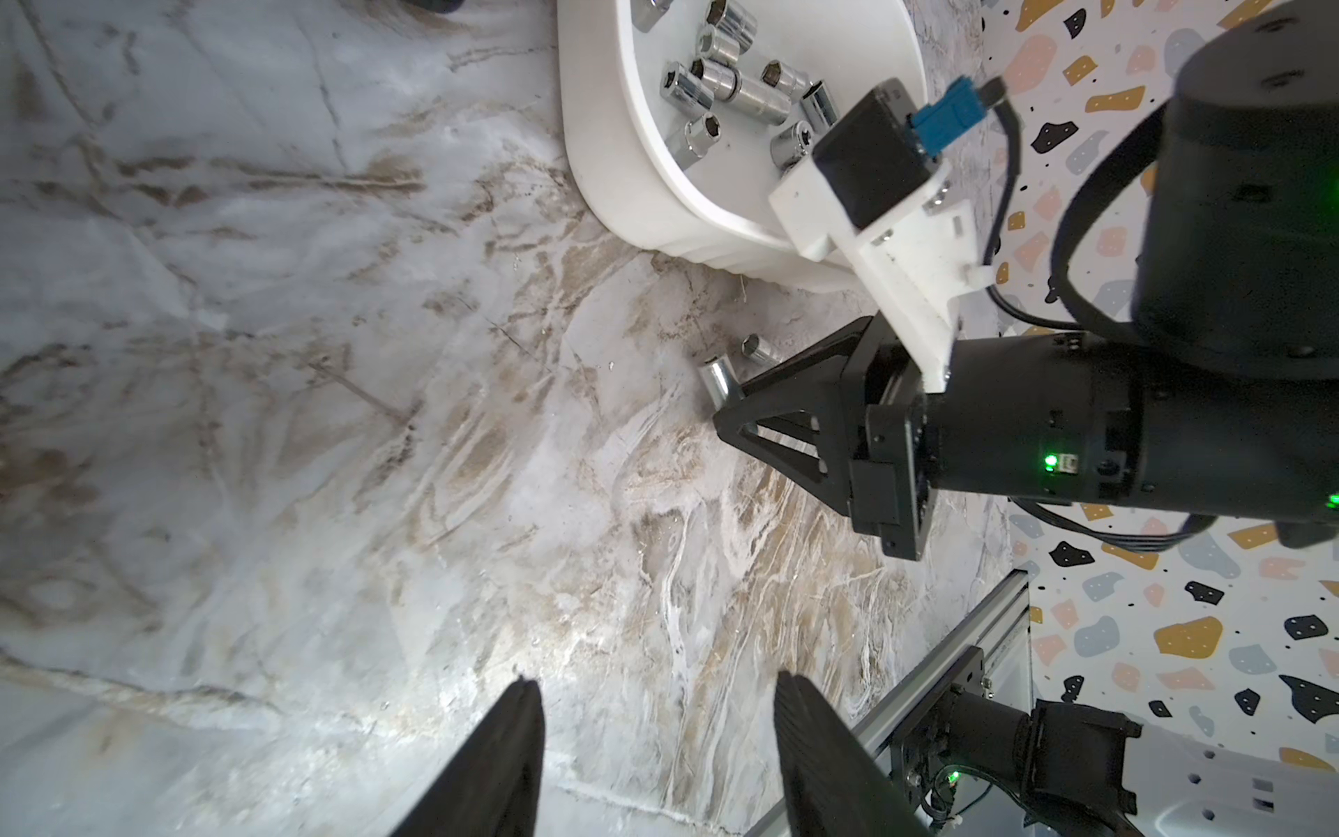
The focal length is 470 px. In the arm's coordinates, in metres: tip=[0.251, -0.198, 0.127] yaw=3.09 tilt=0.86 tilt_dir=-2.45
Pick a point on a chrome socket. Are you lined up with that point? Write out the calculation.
Chrome socket: pixel (685, 94)
Spot straight below the gripper: (472, 591)
Offset right in the picture ≈ 0.094 m
Offset up in the picture ≈ 0.221 m
Picture right, in the arm's axes = (cos(yaw), sin(yaw)) = (cos(3.09), sin(3.09)) = (-0.999, 0.052)
Picture up, in the arm's axes = (-sin(yaw), cos(yaw)) = (-0.052, -0.999)
Move = offset right × picture right + offset up × picture up = 0.094 × (-0.999, 0.052) + 0.221 × (-0.052, -0.999) = (-0.105, -0.216) m
New position = tip + move = (0.251, -0.198) + (-0.105, -0.216) = (0.146, -0.414) m
Length of the move = √((-0.105)² + (-0.216)²) = 0.240 m
Lined up (within 0.02 m)? 0.240 ≥ 0.02, so no
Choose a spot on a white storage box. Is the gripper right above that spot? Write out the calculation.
White storage box: pixel (699, 213)
Spot straight below the gripper: (472, 591)
Offset right in the picture ≈ 0.054 m
Offset up in the picture ≈ 0.130 m
Picture right, in the arm's axes = (cos(yaw), sin(yaw)) = (cos(3.09), sin(3.09)) = (-0.999, 0.052)
Picture up, in the arm's axes = (-sin(yaw), cos(yaw)) = (-0.052, -0.999)
Move = offset right × picture right + offset up × picture up = 0.054 × (-0.999, 0.052) + 0.130 × (-0.052, -0.999) = (-0.061, -0.127) m
New position = tip + move = (0.251, -0.198) + (-0.061, -0.127) = (0.190, -0.325) m
Length of the move = √((-0.061)² + (-0.127)²) = 0.141 m
Lined up (within 0.02 m)? 0.141 ≥ 0.02, so no
